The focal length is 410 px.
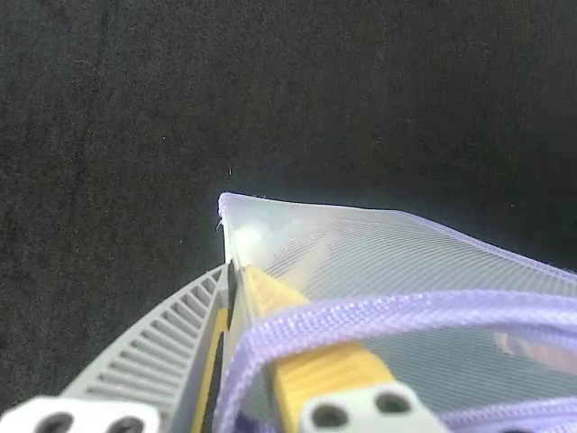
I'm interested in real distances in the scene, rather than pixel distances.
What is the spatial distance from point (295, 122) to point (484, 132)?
0.130m

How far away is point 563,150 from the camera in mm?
286

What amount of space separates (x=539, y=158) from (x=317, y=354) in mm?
272

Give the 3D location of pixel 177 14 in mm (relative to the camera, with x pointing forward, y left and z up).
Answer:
(251, 68, 124)

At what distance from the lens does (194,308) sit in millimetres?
103

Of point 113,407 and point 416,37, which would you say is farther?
point 416,37

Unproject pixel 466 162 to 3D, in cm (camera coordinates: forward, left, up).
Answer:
(28.1, -12.2, 3.7)

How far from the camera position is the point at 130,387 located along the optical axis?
0.080 metres

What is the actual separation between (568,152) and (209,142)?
0.249 metres

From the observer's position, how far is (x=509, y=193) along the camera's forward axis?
0.939 ft

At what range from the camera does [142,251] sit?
10.38 inches

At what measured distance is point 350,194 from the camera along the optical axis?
27.4cm

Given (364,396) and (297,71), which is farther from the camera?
(297,71)

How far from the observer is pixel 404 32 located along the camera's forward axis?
0.266 m

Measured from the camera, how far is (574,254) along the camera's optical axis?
11.74 inches

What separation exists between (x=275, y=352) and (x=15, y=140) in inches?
9.88

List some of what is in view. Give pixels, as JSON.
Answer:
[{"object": "pouch", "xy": [433, 262]}]
